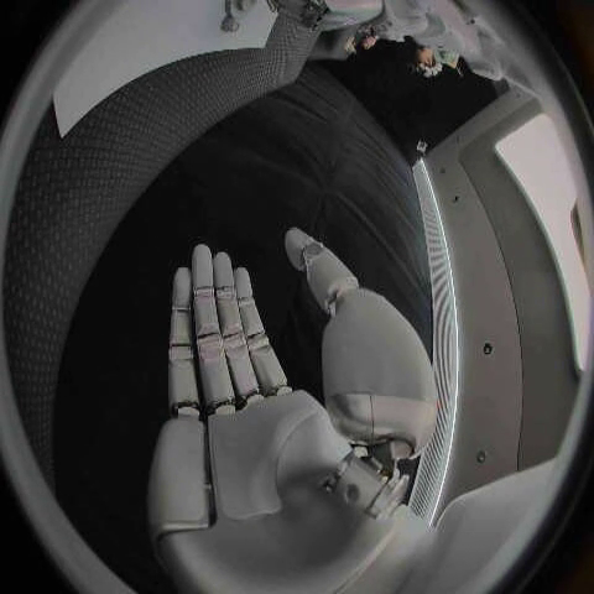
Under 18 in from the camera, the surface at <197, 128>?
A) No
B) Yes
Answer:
B
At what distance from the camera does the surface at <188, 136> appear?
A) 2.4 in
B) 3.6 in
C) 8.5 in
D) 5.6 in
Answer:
C
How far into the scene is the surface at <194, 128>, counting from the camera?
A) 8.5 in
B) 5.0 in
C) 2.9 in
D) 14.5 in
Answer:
A
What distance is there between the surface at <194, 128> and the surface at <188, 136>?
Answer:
0.7 in
